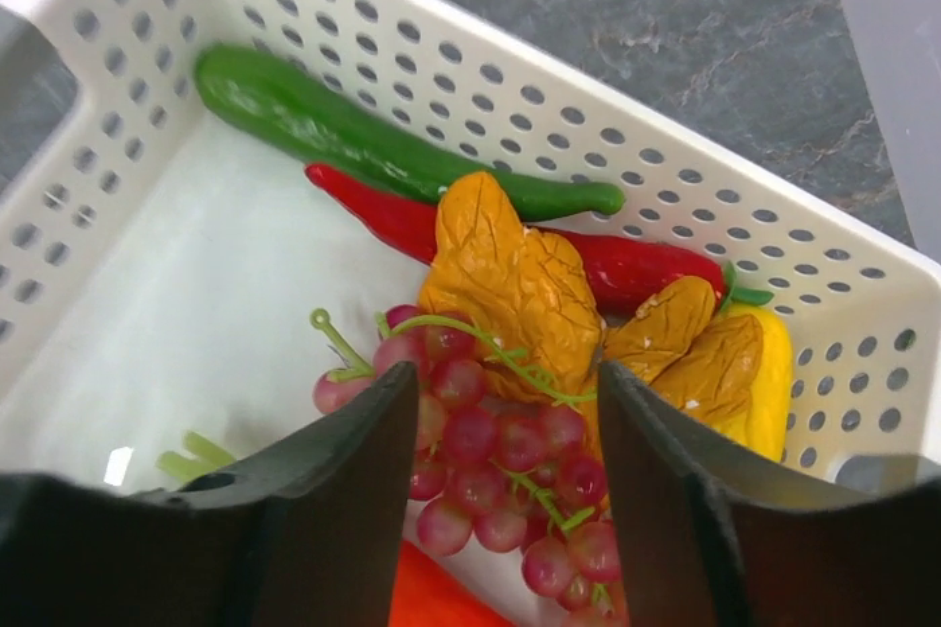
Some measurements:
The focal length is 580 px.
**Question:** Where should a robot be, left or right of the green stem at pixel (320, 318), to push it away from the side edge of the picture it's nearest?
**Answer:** left

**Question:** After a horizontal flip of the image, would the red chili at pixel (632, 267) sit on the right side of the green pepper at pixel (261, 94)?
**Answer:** no

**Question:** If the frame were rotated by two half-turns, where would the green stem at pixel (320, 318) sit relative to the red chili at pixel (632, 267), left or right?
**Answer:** left

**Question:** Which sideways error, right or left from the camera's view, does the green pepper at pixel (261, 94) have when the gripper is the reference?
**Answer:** left

